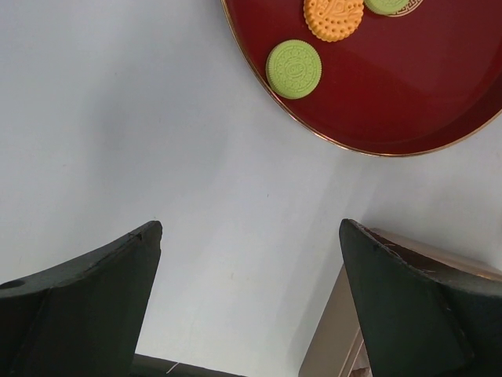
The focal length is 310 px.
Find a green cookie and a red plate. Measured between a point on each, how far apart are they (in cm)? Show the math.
Green cookie: at (293, 67), depth ≈ 24.0 cm
Red plate: at (409, 86), depth ≈ 26.9 cm
Offset in the image plane ≈ 10.6 cm
Depth offset = 26.9 − 24.0 = 2.9 cm
Straight-line distance = √(offset in the image plane² + depth offset²) = √(10.6² + 2.9²) = 11.0 cm
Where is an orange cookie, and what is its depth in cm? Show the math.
Pixel: (332, 20)
Edges: (306, 20), (361, 20)
Size in the image = 361 − 306 = 55 px
Actual size ≈ 4.5 cm
Depth = focal length × actual size / size in the image = 310 × 4.5 / 55 = 25.4 cm
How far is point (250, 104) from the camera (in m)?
0.249
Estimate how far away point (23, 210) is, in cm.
23.0
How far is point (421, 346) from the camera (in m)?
0.079
